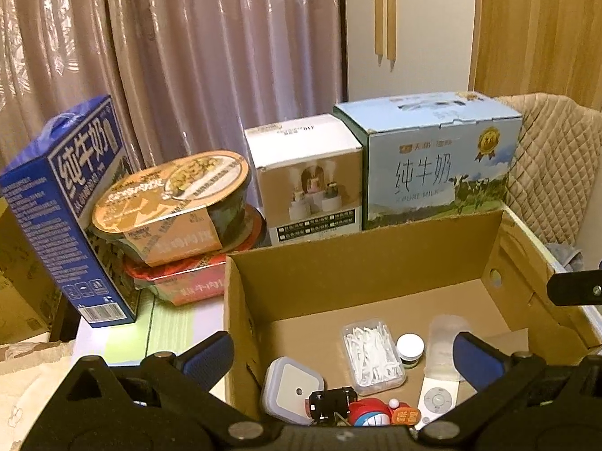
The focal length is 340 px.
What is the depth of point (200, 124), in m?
1.205
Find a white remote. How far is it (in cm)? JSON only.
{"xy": [435, 400], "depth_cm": 32.7}
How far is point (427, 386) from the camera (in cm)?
34.1
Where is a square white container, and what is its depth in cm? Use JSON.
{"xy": [292, 388], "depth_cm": 31.1}
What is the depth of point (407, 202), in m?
0.465
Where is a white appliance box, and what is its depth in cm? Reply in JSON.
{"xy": [307, 184], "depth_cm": 39.6}
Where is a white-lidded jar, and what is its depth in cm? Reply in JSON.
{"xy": [409, 346], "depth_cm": 36.0}
